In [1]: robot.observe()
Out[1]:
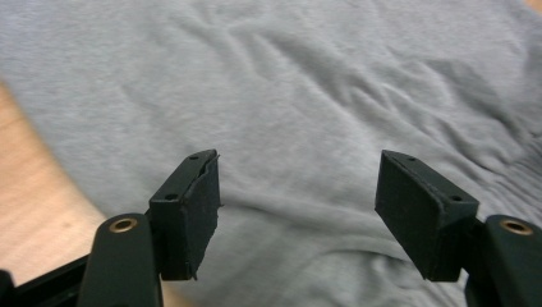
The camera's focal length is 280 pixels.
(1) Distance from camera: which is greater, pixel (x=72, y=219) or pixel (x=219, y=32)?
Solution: Of the pair pixel (x=72, y=219) and pixel (x=219, y=32), the one farther out is pixel (x=219, y=32).
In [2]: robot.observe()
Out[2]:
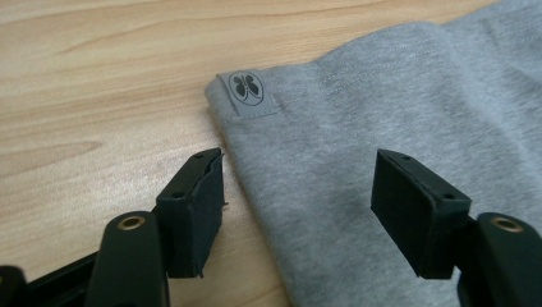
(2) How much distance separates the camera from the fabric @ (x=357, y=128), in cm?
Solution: The camera sees the fabric @ (x=357, y=128) at a depth of 12.8 cm.
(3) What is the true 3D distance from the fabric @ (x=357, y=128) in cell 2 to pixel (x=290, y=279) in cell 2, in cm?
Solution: The fabric @ (x=357, y=128) in cell 2 and pixel (x=290, y=279) in cell 2 sit about 7.3 cm from each other.
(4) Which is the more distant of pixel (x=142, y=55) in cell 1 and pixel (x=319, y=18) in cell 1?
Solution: From the camera's viewpoint, the farther of pixel (x=142, y=55) in cell 1 and pixel (x=319, y=18) in cell 1 is pixel (x=319, y=18) in cell 1.
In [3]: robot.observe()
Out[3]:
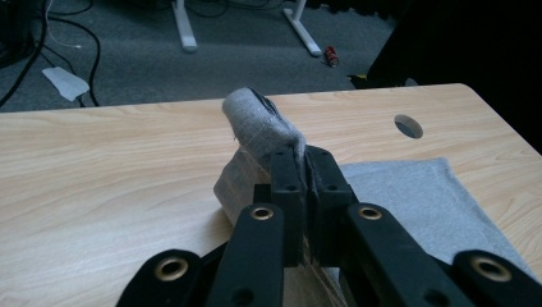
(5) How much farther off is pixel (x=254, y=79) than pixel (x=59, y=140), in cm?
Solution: Depth-wise, pixel (x=254, y=79) exceeds pixel (x=59, y=140) by 113.2 cm.
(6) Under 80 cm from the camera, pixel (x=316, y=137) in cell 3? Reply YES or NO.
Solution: YES
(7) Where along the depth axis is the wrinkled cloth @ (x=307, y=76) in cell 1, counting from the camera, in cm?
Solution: The wrinkled cloth @ (x=307, y=76) in cell 1 appears at a camera distance of 20.0 cm.
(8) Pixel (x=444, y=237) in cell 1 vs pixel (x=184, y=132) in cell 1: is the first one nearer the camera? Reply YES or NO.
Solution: YES
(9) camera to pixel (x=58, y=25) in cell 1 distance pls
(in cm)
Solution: Pixel (x=58, y=25) in cell 1 lies at roughly 19.4 cm from the camera.
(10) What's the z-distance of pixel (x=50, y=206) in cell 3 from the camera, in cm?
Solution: Measured from the camera, pixel (x=50, y=206) in cell 3 is 22.9 cm away.
